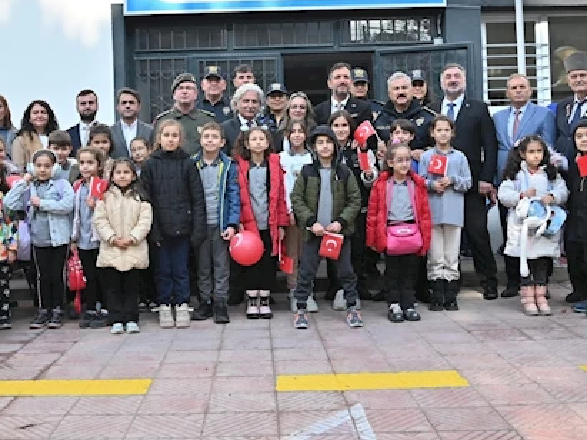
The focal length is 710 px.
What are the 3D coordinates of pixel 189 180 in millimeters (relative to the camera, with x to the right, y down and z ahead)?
(-905, -340, 6047)

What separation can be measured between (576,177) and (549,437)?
3341mm

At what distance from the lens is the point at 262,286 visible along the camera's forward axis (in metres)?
6.52

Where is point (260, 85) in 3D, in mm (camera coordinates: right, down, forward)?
(-457, -1853, 9602)

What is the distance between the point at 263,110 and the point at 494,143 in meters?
2.33

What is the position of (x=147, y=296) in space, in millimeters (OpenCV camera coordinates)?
(-1413, 734, 6805)

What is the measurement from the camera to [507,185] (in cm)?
652

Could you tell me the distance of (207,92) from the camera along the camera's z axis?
745cm

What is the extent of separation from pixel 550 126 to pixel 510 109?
17.4 inches

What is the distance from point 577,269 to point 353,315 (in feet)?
7.36

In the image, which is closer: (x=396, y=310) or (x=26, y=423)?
(x=26, y=423)

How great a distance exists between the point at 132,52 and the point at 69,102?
1095 mm

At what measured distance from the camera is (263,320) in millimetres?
6320

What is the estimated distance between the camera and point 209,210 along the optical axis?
624 cm

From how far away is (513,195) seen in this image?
21.2 feet

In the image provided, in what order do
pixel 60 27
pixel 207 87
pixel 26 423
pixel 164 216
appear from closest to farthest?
1. pixel 26 423
2. pixel 164 216
3. pixel 207 87
4. pixel 60 27

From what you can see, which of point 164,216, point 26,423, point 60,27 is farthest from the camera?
point 60,27

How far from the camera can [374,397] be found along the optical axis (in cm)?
416

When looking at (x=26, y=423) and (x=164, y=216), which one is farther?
(x=164, y=216)

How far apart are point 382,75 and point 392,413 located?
6.50 metres

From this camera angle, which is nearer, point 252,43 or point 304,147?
point 304,147

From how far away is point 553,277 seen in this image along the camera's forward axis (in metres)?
8.09

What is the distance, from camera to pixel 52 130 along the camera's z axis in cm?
701
